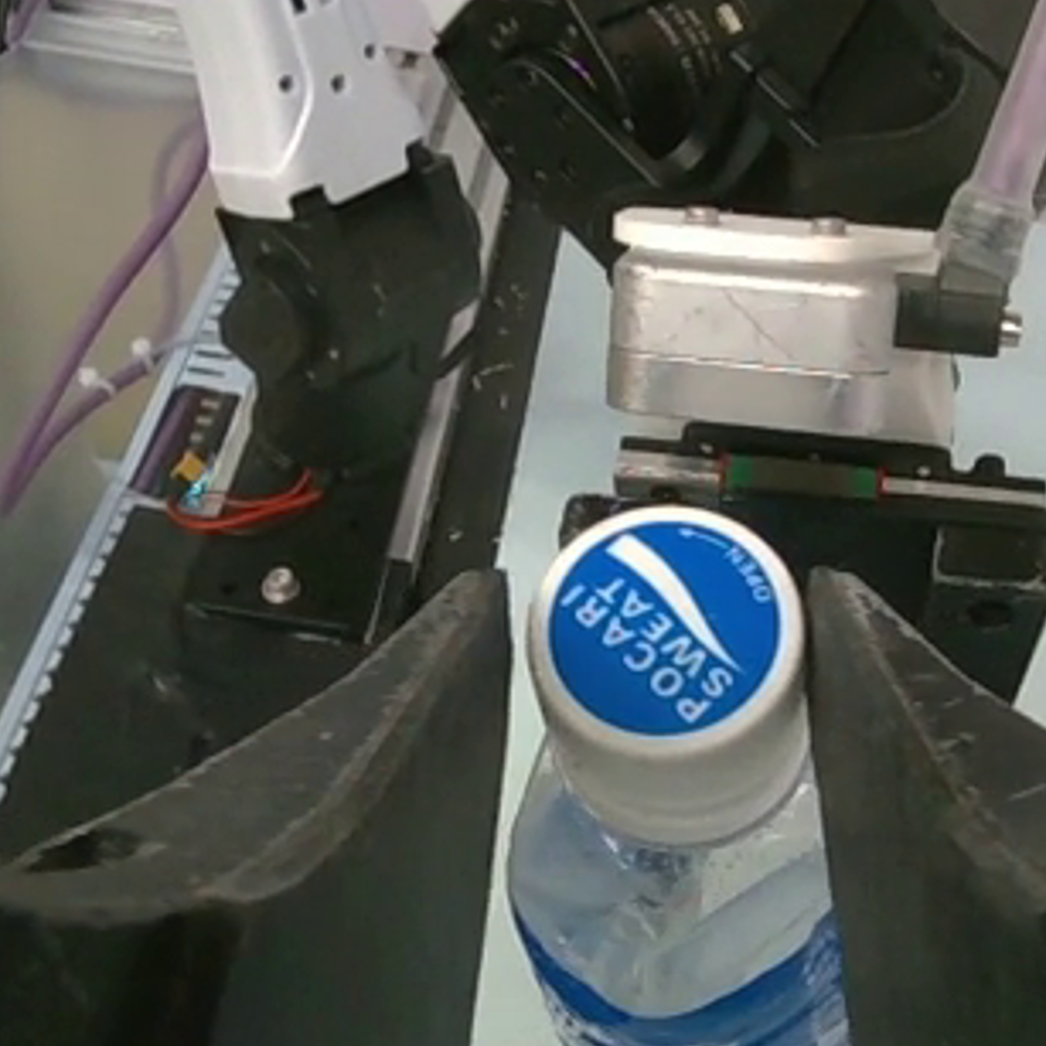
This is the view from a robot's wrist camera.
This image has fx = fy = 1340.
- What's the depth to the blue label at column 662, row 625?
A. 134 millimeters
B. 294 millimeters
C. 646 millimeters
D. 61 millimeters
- A
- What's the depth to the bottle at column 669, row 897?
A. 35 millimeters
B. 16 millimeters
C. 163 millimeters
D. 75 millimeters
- C
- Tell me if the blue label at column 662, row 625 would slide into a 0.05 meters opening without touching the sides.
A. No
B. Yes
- B
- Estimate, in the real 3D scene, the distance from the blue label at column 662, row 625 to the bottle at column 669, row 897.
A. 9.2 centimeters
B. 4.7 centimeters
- B
